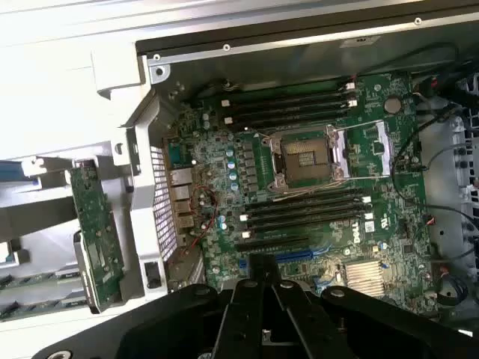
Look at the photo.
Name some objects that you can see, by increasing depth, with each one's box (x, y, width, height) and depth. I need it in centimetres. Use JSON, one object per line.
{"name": "black cable", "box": [356, 42, 104, 34], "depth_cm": 28.6}
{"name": "green circuit board", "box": [70, 161, 53, 152], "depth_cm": 31.6}
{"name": "green circuit board", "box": [165, 73, 271, 240], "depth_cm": 36.1}
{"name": "green circuit board", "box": [0, 272, 79, 19], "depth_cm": 36.4}
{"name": "black cable", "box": [436, 273, 33, 33], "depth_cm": 36.4}
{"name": "silver heat sink", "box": [345, 260, 40, 37], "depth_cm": 36.5}
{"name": "green circuit board", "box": [0, 292, 87, 30], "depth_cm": 36.6}

